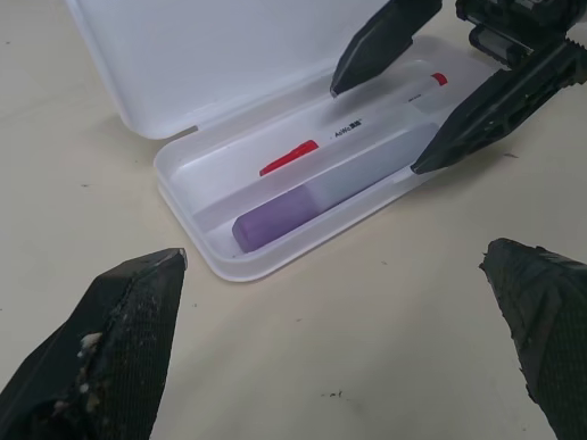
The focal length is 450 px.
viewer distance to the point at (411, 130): 24.4 centimetres
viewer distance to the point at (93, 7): 20.5 centimetres
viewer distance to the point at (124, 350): 6.8 centimetres
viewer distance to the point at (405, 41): 24.9 centimetres
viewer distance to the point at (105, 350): 6.3 centimetres
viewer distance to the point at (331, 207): 22.2 centimetres
